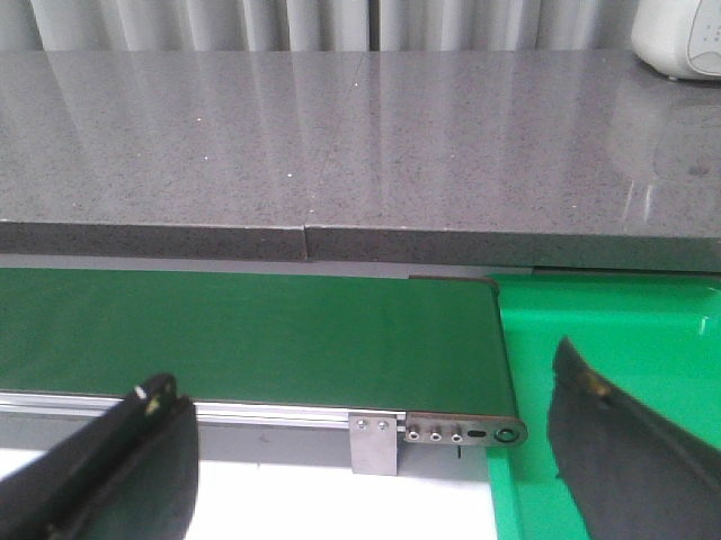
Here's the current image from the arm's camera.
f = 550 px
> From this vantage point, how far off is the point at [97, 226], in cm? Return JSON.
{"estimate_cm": 55.2}
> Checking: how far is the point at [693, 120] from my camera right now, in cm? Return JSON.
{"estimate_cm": 72.6}
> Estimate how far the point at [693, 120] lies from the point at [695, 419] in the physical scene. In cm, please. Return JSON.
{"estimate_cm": 44.3}
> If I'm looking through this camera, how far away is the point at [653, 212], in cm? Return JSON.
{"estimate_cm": 54.0}
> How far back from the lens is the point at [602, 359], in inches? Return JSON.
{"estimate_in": 20.1}
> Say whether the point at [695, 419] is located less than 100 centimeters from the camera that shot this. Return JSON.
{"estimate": true}
